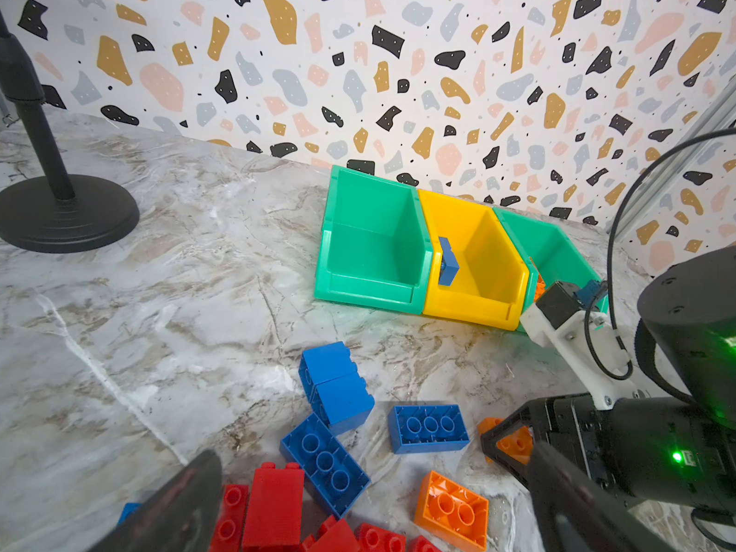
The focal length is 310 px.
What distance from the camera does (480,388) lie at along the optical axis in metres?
0.319

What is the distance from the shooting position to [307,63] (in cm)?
50.4

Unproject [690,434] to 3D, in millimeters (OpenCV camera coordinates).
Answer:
(167, 77, 154)

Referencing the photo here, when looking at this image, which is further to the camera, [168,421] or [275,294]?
[275,294]

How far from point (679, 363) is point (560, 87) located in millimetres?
610

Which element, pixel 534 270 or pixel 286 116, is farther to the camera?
pixel 286 116

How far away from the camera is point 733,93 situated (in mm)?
614

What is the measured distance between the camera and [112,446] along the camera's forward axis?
20.5cm

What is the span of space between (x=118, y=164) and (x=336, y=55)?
34.5 cm

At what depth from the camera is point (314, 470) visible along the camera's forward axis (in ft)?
0.710

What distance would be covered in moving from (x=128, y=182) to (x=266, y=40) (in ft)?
0.912

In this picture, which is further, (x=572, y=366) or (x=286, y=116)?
(x=286, y=116)

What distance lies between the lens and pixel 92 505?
18.3cm

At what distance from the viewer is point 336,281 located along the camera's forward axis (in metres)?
0.319

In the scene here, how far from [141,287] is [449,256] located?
34.7 centimetres

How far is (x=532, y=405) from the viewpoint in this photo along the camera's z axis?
0.211 metres

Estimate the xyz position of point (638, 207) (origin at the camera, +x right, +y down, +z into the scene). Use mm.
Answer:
(658, -156, 746)

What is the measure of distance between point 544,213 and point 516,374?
1.790ft

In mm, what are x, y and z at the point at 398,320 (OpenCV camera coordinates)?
(36, 49, 355)

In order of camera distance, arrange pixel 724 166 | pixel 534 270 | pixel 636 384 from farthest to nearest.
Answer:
1. pixel 724 166
2. pixel 534 270
3. pixel 636 384

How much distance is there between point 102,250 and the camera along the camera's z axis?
31.4cm

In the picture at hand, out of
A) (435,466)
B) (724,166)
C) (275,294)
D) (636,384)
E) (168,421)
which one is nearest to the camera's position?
(636,384)

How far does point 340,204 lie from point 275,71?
0.243 metres
